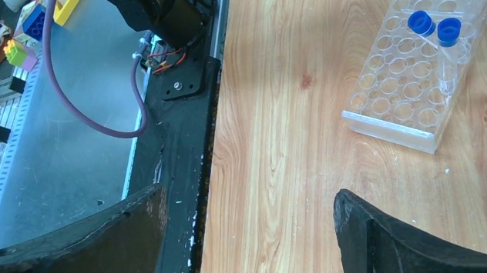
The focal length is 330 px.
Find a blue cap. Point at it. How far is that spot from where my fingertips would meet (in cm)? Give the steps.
Where the fingertips would meet: at (249, 193), depth ≈ 14.9 cm
Blue cap: at (450, 24), depth ≈ 20.6 cm
Ahead = object depth - fingertip depth = 20.6 - 14.9 = 5.7 cm
Right of the fingertips ≈ 12.4 cm
Down from the fingertips ≈ -9.9 cm
Straight-line distance = √(ahead² + right² + down²) = √(5.7² + 12.4² + (-9.9)²) = 16.9 cm
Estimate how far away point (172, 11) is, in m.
0.401
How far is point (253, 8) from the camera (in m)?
0.426
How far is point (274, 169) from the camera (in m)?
0.338
